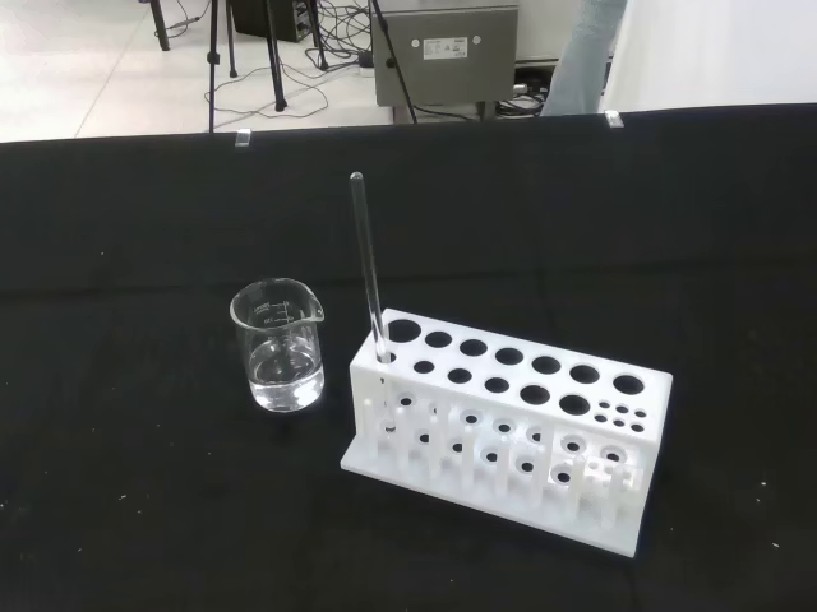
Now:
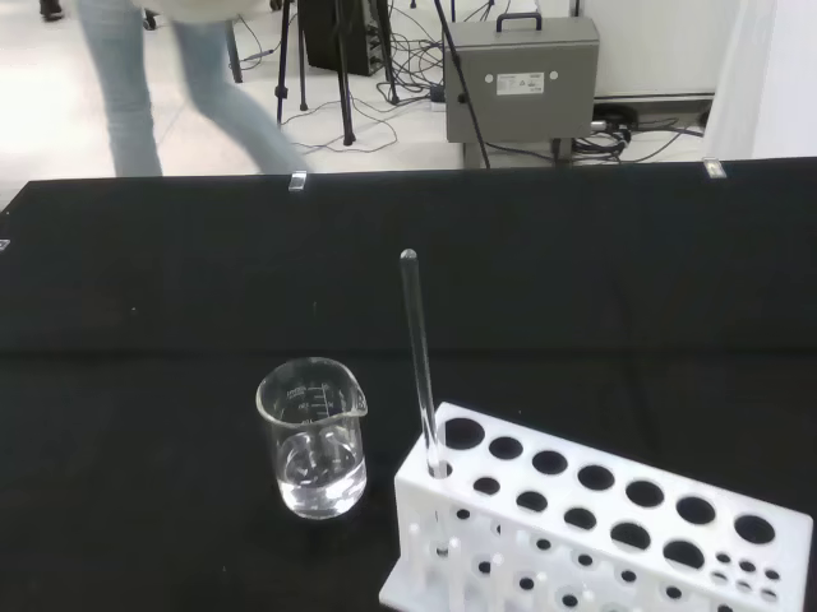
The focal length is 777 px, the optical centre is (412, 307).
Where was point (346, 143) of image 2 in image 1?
[278, 109]
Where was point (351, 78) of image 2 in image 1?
[280, 44]
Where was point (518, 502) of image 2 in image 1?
[449, 377]
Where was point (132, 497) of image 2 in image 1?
[122, 405]
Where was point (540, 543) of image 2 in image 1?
[468, 418]
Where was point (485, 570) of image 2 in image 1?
[425, 440]
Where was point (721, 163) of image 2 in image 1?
[620, 115]
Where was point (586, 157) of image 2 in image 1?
[509, 118]
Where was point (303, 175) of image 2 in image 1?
[247, 132]
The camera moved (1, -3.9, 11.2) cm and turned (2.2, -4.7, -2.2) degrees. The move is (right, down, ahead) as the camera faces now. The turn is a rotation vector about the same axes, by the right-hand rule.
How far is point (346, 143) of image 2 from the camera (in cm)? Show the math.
Same point in image 1: (278, 109)
Lens distortion: small
Corrected for the turn = (278, 109) rotated by (-2.2, 4.7, 2.2) degrees = (351, 139)
Parallax in x = 351 − 346 = 5 px, too small to triangulate
Depth ≈ 258.3 cm
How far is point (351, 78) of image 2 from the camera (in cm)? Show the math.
Same point in image 1: (280, 44)
Lens distortion: small
Corrected for the turn = (280, 44) rotated by (-2.2, 4.7, 2.2) degrees = (355, 76)
Parallax in x = 355 − 351 = 4 px, too small to triangulate
Depth ≈ 303.2 cm
